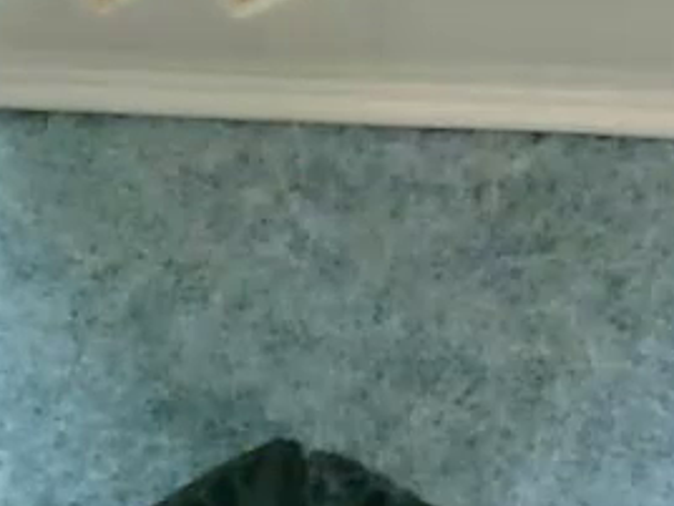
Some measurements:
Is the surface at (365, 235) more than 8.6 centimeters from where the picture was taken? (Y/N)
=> Y
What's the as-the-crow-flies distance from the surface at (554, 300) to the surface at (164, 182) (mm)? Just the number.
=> 54
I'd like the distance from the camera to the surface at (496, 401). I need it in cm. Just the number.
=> 14.2
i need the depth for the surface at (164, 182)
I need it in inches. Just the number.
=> 6.0
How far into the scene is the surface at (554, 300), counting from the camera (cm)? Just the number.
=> 14.3
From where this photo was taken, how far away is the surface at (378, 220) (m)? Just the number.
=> 0.148
